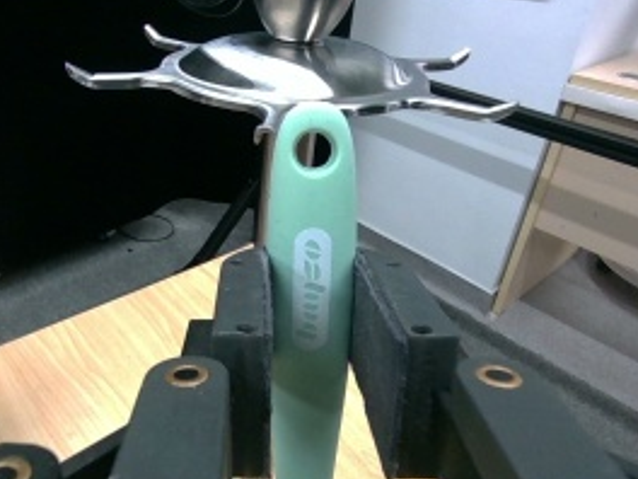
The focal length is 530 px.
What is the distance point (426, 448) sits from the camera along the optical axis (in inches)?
3.14

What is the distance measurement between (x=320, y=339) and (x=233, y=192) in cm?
210.3

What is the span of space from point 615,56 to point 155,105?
1.353 metres

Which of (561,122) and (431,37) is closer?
(561,122)

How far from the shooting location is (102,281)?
1655mm

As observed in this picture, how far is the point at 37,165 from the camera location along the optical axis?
1.482 m

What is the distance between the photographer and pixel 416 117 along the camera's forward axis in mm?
1681

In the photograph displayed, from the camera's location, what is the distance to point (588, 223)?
1460 mm

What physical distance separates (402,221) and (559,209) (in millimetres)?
506

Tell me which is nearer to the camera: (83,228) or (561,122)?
(561,122)

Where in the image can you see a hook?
(465, 110)

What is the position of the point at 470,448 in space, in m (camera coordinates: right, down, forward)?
(0.018, 0.025, 0.065)

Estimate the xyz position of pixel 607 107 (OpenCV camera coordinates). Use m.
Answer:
(0.671, -0.307, 1.312)

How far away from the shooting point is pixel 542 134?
112.6 centimetres

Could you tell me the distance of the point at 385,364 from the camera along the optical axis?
0.082 meters

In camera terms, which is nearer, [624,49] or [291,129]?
[291,129]

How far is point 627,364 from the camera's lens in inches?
63.54

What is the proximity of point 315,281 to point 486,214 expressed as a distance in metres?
1.602
